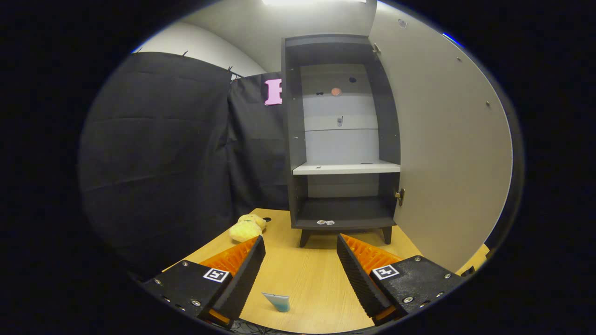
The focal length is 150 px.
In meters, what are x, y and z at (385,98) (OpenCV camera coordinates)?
(0.308, -0.317, 0.433)

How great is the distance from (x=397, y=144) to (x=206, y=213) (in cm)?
111.7

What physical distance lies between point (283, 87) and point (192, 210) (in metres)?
0.920

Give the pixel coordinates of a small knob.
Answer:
(402,23)

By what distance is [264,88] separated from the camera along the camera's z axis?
1.117m

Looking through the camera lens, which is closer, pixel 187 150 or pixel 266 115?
pixel 187 150

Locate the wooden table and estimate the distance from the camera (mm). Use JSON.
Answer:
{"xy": [307, 274], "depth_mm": 332}

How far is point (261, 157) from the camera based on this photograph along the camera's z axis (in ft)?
3.298

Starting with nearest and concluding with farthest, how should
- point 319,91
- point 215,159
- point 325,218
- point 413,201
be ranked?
point 413,201, point 325,218, point 319,91, point 215,159

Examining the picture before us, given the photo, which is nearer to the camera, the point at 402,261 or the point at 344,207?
the point at 402,261

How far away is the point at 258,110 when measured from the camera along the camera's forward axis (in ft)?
3.533

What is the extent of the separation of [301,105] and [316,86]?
16.7cm

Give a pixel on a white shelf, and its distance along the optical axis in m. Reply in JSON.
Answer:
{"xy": [345, 168], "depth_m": 0.436}

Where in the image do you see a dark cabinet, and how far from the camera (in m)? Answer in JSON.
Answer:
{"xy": [342, 139], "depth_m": 0.663}

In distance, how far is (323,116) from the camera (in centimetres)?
66.3

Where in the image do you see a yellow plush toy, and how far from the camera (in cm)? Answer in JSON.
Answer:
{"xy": [247, 228], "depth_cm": 49.0}

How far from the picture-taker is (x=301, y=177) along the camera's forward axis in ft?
1.871

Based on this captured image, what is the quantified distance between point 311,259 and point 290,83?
663mm

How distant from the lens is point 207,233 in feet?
2.647

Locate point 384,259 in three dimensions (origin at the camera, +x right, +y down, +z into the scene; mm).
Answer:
(61, 73, 83)

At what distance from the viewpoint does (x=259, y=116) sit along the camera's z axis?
3.534ft

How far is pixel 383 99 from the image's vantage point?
18.01 inches
